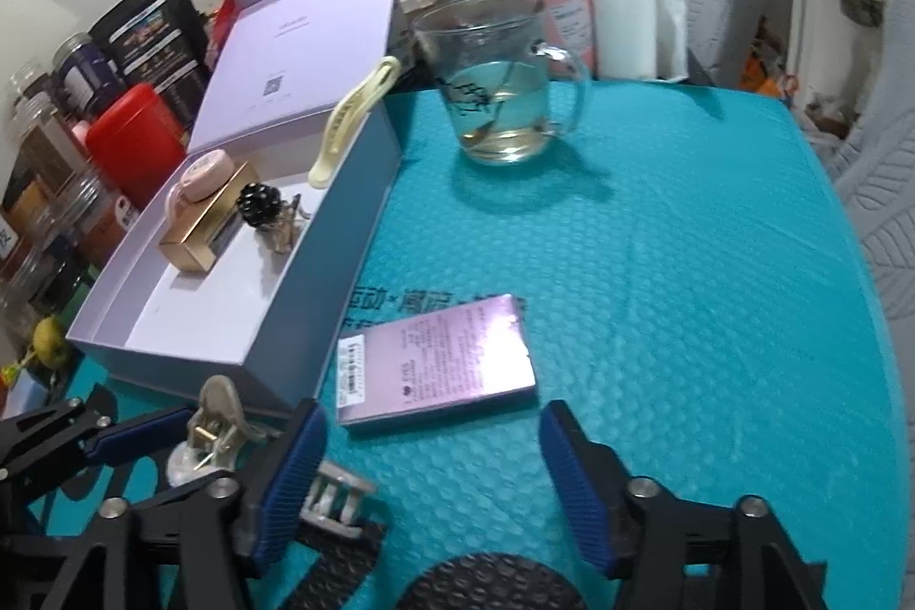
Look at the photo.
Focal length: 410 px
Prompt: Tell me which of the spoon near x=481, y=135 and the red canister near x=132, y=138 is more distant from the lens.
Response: The red canister is the farther one.

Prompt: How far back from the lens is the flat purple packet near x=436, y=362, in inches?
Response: Roughly 7.0 in from the viewpoint.

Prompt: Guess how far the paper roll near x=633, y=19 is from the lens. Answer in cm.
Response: Roughly 25.8 cm.

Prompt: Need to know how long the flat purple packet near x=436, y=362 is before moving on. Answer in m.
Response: Probably 0.089 m.

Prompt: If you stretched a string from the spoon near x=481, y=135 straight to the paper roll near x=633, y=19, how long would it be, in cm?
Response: Approximately 19.0 cm.

